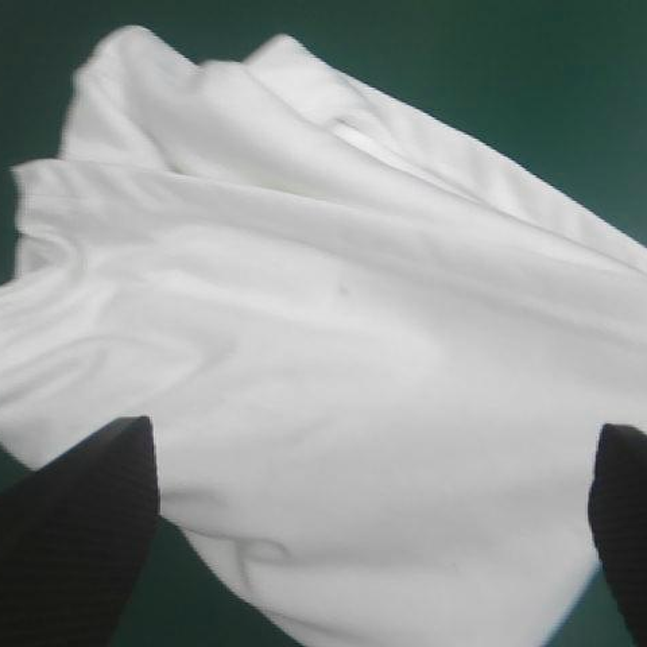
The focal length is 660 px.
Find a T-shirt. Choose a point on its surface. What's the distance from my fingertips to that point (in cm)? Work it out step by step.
Where the fingertips would meet: pixel (376, 467), depth ≈ 12.2 cm
T-shirt: pixel (344, 365), depth ≈ 26.5 cm
Ahead = object depth - fingertip depth = 26.5 - 12.2 = 14.3 cm
Right of the fingertips ≈ -1.1 cm
Down from the fingertips ≈ -0.3 cm
Distance = √(ahead² + right² + down²) = √(14.3² + (-1.1)² + (-0.3)²) = 14.3 cm
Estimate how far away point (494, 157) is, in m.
0.262
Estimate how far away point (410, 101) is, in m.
0.278
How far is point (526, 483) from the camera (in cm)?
23.6
